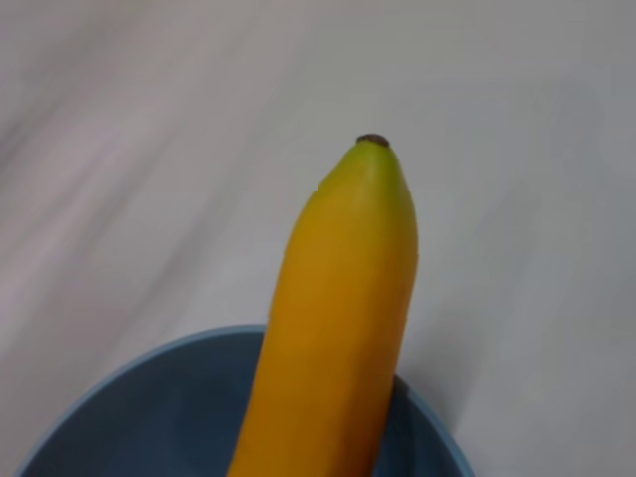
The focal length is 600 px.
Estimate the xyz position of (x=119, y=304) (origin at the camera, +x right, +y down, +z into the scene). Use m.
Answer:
(-0.093, 0.029, 0.275)

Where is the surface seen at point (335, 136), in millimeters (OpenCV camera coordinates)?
(5, -49, 285)

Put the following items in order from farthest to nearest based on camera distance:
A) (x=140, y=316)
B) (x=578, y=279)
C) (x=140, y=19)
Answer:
(x=140, y=19) > (x=140, y=316) > (x=578, y=279)

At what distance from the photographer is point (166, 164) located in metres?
0.312

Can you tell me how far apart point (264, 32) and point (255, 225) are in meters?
0.129

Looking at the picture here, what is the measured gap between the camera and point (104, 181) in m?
0.320

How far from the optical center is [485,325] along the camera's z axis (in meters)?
0.216

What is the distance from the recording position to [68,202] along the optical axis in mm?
322

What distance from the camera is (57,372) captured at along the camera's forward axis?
26.6cm

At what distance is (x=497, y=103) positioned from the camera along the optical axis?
0.264 m

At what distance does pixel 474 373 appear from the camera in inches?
8.21

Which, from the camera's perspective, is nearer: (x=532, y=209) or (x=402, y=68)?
(x=532, y=209)

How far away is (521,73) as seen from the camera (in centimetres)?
26.8

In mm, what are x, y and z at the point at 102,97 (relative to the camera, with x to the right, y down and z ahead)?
(-131, -84, 358)

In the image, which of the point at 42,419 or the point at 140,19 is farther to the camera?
the point at 140,19

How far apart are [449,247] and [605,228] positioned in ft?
0.182

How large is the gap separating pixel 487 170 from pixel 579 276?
59mm

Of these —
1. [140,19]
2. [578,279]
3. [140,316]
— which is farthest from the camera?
[140,19]

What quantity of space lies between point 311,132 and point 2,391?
183mm

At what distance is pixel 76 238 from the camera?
1.003ft

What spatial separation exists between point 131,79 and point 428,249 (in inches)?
8.64

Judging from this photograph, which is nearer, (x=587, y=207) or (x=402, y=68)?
(x=587, y=207)
